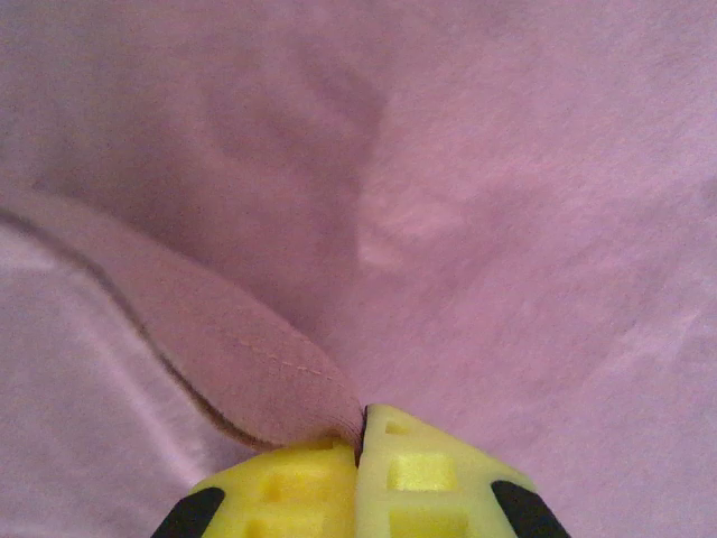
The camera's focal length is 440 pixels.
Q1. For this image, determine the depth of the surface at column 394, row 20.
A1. I'd estimate 10.4 centimetres.

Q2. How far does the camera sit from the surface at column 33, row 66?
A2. It's about 9.5 centimetres away.

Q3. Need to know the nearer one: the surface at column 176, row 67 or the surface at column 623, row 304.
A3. the surface at column 176, row 67

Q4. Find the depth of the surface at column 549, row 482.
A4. Somewhere near 15.4 centimetres.

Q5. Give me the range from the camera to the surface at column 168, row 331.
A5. Close to 10.8 centimetres.

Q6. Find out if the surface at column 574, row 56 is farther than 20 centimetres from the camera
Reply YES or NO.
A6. NO.

